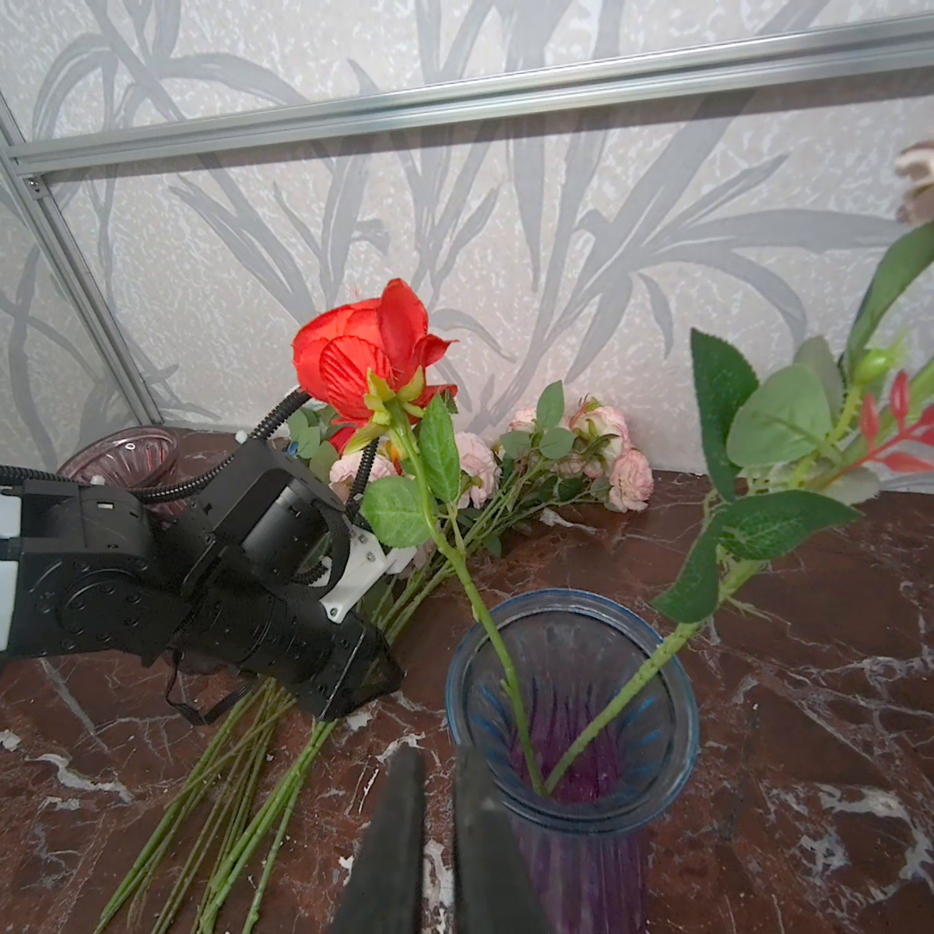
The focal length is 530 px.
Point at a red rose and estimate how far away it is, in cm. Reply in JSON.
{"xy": [370, 335], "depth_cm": 24.6}
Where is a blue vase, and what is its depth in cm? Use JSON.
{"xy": [578, 640], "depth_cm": 25.5}
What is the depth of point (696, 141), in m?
0.48
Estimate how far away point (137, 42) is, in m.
0.59
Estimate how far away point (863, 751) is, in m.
0.39
